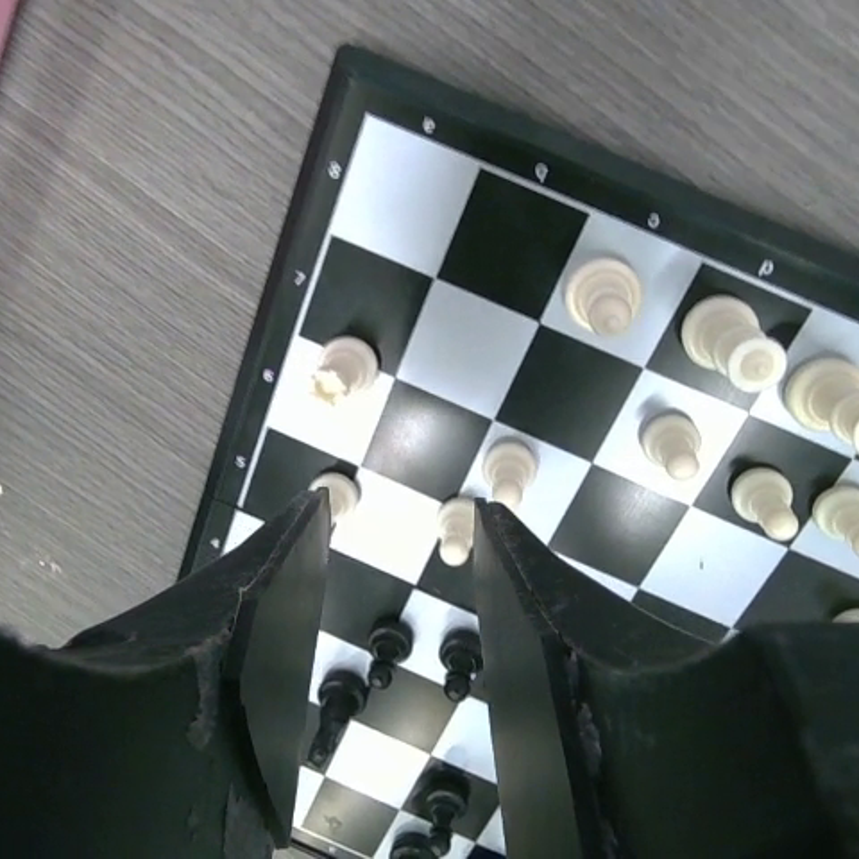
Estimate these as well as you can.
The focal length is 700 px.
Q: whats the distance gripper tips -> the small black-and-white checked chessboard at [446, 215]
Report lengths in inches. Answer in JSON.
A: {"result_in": 3.3}
